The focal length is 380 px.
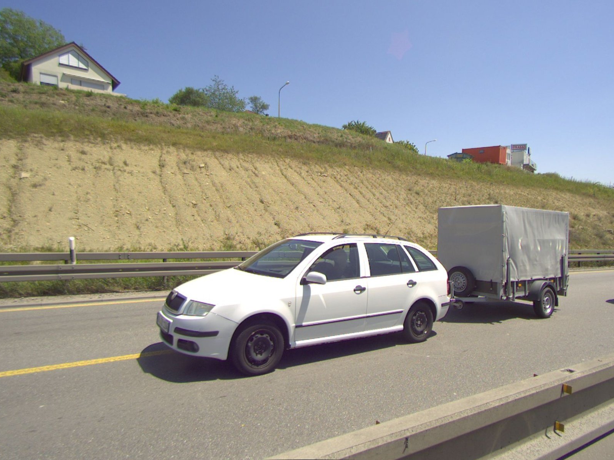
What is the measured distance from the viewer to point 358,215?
19678mm

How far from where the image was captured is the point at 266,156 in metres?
22.1

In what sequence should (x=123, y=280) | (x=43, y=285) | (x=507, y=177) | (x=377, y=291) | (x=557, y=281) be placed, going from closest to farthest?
(x=377, y=291), (x=557, y=281), (x=43, y=285), (x=123, y=280), (x=507, y=177)

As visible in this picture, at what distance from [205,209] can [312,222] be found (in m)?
4.83

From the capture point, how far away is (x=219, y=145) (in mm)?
20974

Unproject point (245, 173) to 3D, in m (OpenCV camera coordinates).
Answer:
(-3.16, -2.82, 19.53)

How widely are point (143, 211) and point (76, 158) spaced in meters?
4.31

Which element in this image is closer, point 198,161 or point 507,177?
point 198,161

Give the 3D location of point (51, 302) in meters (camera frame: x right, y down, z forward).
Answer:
(-4.86, 1.32, 7.22)

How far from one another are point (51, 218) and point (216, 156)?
29.9ft

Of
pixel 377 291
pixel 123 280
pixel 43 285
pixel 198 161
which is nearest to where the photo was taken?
pixel 377 291

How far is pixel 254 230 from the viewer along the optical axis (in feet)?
50.7

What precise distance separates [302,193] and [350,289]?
600 inches

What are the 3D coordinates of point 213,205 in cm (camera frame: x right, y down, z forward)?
(-395, -101, 1603)

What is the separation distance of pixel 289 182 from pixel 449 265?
15.1m

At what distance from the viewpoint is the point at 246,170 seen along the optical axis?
19.7 meters

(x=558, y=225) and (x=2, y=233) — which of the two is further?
(x=2, y=233)

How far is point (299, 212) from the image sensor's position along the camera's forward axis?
1786 centimetres

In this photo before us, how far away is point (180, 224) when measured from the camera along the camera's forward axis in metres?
14.2

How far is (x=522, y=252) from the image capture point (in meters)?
6.93

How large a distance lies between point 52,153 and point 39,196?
313 centimetres

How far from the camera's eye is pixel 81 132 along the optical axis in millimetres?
17436

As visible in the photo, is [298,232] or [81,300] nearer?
[81,300]
